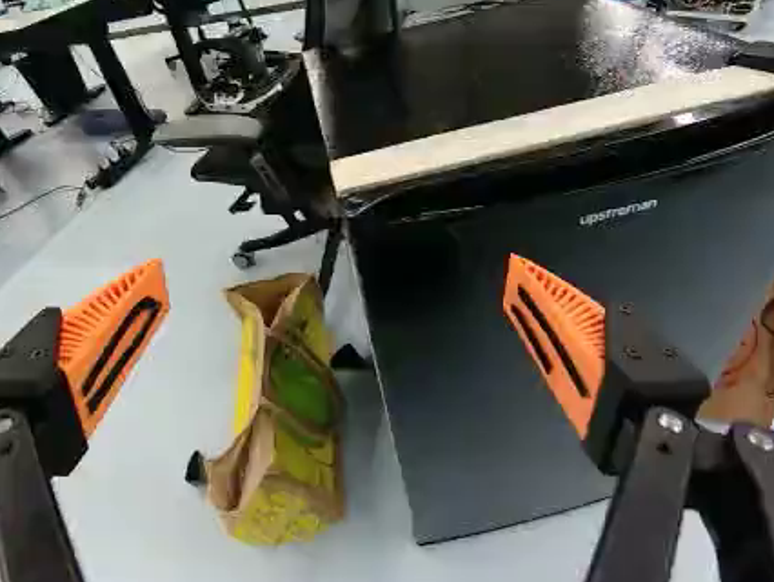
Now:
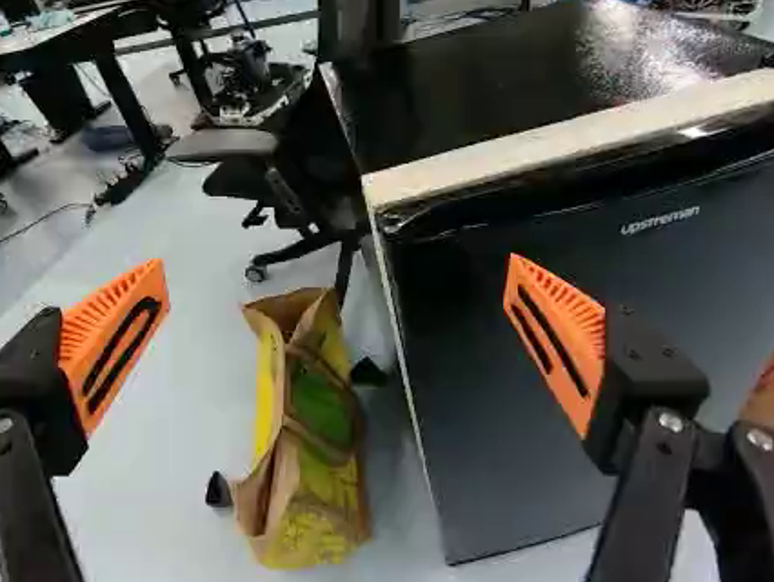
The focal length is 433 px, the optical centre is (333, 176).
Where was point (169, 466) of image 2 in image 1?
[151, 444]
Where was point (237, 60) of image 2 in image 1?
[232, 47]
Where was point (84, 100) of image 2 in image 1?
[79, 83]
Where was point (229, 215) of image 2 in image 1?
[217, 200]
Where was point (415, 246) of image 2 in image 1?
[384, 232]
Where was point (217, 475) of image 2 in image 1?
[197, 454]
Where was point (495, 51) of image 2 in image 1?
[474, 43]
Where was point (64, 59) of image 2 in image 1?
[59, 40]
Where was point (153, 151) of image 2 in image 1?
[146, 136]
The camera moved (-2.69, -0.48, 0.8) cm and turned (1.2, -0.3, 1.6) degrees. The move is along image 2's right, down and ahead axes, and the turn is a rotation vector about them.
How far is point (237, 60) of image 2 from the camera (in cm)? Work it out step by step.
Match in image 1: (232, 47)
Lens distortion: small
With the camera's turn undone = (232, 47) rotated by (-1.2, 0.3, -1.6) degrees = (232, 60)
Shift in x = 232 - 237 = -5 px, too small to triangulate
Depth: about 233.7 cm
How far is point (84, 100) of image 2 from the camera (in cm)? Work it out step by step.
Match in image 1: (79, 83)
Lens distortion: small
With the camera's turn undone = (79, 83) rotated by (-1.2, 0.3, -1.6) degrees = (81, 100)
Shift in x = 81 - 84 = -3 px, too small to triangulate
Depth: about 310.8 cm
